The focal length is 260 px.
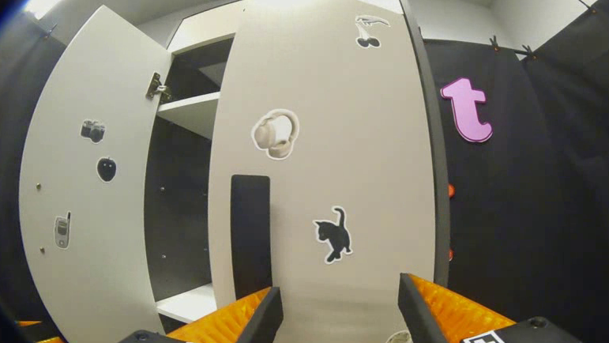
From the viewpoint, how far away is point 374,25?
0.912ft

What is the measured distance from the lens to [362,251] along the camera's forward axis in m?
0.221

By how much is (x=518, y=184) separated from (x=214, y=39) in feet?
3.234

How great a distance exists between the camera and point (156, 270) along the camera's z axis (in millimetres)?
455

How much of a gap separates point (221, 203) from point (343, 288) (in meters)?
0.152

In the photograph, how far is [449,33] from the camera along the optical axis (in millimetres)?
1224

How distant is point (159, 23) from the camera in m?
1.483

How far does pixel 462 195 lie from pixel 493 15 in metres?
1.876

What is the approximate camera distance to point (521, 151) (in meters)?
0.625

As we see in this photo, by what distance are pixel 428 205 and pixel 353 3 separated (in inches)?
13.07

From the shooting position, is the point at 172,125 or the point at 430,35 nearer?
the point at 172,125

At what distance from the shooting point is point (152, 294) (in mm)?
423

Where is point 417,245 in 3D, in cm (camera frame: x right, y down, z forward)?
(10.6, 8.0, 21.3)

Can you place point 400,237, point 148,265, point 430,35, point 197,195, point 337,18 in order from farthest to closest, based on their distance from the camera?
1. point 430,35
2. point 197,195
3. point 148,265
4. point 337,18
5. point 400,237

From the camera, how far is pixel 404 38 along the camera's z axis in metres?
0.268

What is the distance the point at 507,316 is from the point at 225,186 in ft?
3.305

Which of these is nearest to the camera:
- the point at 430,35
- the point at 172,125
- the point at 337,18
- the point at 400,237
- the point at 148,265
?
the point at 400,237

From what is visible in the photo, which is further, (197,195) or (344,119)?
(197,195)

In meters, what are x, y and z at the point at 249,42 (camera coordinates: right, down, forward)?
(-0.076, -0.191, 0.288)

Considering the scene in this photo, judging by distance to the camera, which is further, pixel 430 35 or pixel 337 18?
pixel 430 35

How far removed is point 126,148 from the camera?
0.408 m

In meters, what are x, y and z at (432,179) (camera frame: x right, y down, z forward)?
(0.125, 0.009, 0.225)

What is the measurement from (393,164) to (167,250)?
1.761 ft
